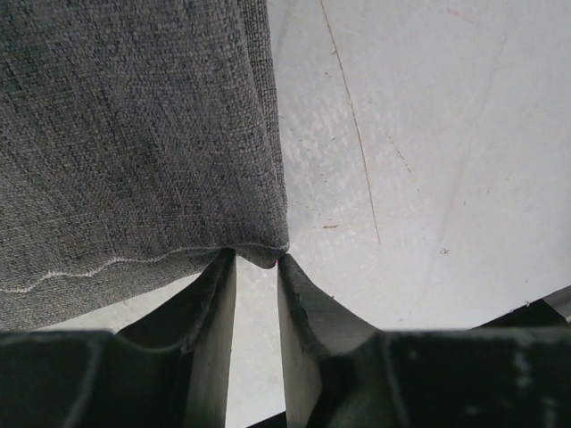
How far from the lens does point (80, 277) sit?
0.133 metres

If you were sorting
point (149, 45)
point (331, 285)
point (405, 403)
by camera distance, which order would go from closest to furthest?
1. point (405, 403)
2. point (149, 45)
3. point (331, 285)

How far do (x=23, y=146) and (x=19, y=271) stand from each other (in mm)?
46

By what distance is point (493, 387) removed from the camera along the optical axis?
0.032 metres

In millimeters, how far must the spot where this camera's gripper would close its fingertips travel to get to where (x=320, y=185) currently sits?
39

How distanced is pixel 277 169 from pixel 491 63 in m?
0.083

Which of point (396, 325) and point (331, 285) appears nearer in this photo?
point (331, 285)

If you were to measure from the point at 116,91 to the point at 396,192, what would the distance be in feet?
0.359

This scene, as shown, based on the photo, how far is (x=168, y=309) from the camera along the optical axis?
0.287ft

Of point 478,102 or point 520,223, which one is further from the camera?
point 520,223

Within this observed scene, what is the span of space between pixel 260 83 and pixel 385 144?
0.055 m

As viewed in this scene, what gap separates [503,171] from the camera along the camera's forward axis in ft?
0.548

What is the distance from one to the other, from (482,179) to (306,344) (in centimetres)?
13.4

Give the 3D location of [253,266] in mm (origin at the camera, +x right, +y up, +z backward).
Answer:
(-13, -22, -158)

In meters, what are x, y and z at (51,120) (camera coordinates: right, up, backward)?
(-0.066, 0.026, -0.103)

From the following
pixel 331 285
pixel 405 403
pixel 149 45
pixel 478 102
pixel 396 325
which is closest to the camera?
pixel 405 403

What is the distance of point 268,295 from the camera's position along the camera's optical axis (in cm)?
17.0

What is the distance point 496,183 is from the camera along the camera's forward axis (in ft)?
0.556

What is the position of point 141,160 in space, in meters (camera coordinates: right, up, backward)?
(-0.045, 0.017, -0.117)

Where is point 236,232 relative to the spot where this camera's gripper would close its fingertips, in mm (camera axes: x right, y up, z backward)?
(-6, 12, 8)

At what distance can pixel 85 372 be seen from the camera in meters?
0.031

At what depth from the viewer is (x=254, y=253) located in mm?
150

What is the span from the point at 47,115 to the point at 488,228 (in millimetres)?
183

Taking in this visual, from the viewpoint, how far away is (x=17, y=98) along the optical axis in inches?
3.84

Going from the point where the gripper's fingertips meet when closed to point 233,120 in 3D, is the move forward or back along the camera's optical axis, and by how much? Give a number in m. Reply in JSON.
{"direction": "back", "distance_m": 0.033}

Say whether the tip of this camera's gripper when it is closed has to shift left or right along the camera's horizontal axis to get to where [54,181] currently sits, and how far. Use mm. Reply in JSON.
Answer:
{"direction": "left", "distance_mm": 59}

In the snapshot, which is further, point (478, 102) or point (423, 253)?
point (423, 253)
